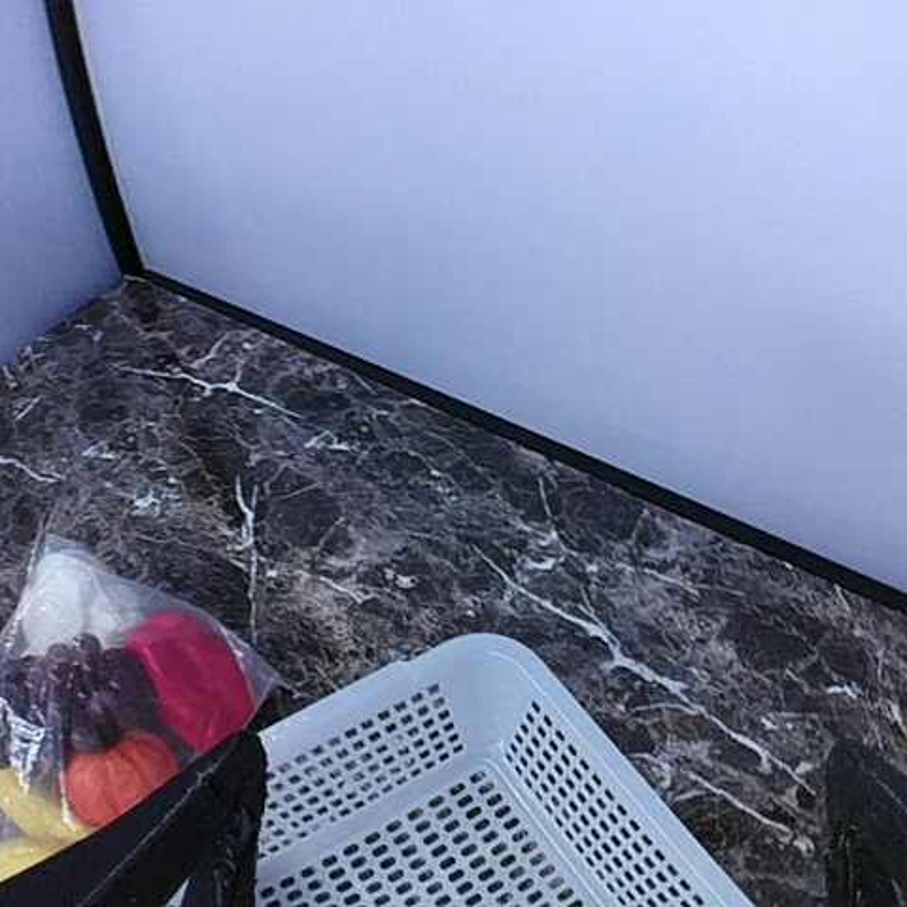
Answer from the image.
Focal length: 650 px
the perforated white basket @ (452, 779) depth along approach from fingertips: 18.6 centimeters.
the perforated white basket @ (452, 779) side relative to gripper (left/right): Left.
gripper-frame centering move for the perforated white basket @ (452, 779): 5.8 centimeters to the left and 25.9 centimeters down.
